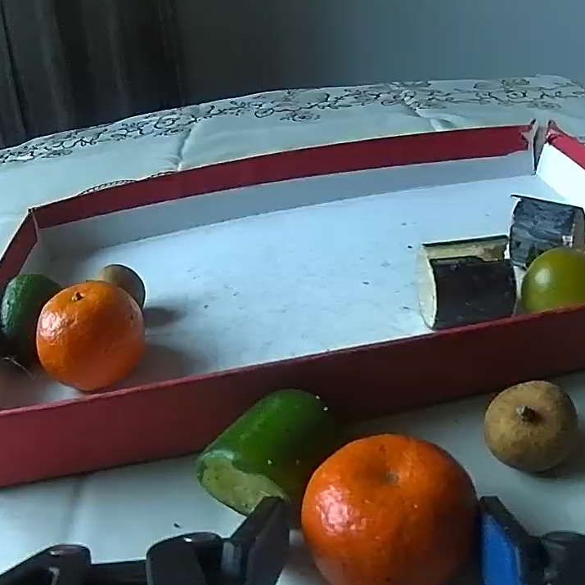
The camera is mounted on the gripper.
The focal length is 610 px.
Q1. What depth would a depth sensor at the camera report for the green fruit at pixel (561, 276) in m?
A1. Approximately 0.224m

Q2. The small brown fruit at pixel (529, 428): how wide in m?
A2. Approximately 0.028m

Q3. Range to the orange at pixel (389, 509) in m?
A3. Approximately 0.128m

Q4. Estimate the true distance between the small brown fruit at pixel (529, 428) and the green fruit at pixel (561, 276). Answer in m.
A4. Approximately 0.078m

